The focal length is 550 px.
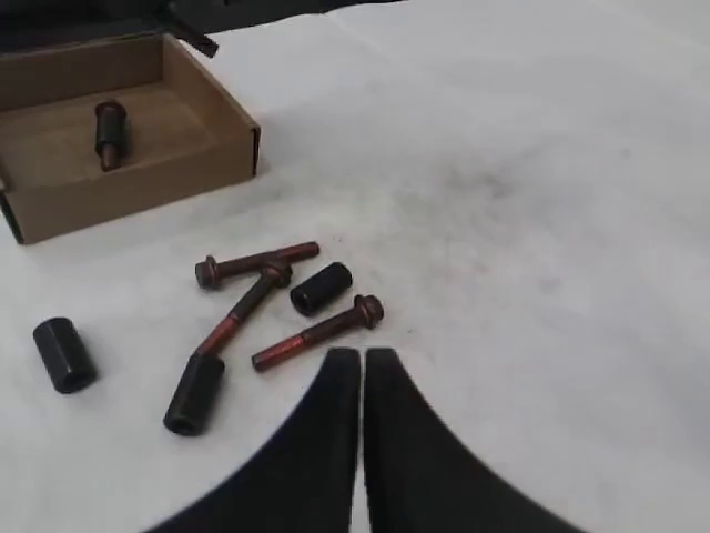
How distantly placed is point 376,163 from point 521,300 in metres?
0.153

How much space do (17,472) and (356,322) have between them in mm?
161

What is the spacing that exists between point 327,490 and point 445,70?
53.4cm

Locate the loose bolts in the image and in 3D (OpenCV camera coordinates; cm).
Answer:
(316,331), at (-2.0, 4.6, 28.2)

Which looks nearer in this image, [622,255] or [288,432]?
[288,432]

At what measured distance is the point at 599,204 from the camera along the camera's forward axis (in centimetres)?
41.5

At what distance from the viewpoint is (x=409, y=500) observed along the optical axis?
65mm

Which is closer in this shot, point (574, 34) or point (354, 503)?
point (354, 503)

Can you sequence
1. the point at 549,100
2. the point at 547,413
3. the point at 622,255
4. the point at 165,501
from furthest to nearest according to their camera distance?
the point at 549,100, the point at 622,255, the point at 547,413, the point at 165,501

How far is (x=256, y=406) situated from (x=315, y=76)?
34.0cm

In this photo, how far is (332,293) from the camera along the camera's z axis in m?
0.303

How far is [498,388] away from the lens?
28.4 centimetres

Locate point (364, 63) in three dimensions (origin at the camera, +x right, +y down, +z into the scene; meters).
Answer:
(0.008, -0.176, 0.540)

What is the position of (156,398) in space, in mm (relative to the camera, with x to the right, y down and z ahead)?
(-92, 72, 256)

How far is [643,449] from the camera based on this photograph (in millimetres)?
270

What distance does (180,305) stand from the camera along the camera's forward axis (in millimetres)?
295

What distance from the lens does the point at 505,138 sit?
1.542 feet

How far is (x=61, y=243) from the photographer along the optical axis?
0.317m
